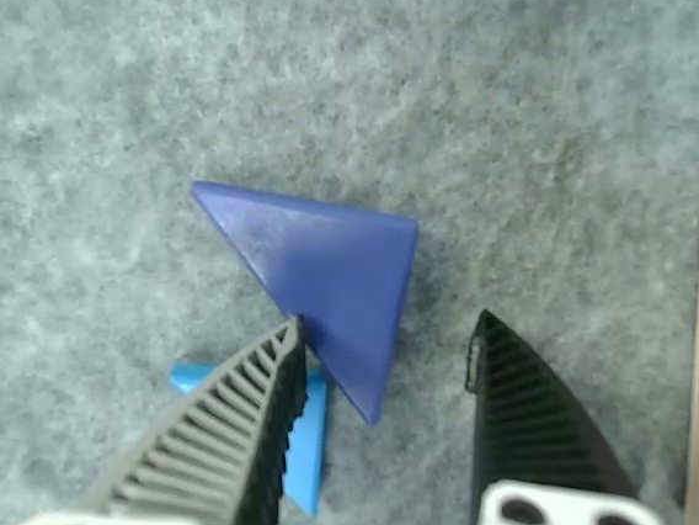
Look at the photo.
The picture puts pixel (143, 493) at a depth of 7 centimetres.
The camera is separated from pixel (405, 348) by 12 centimetres.
The range from the camera to the dark blue triangle at (327, 263) is 10 centimetres.
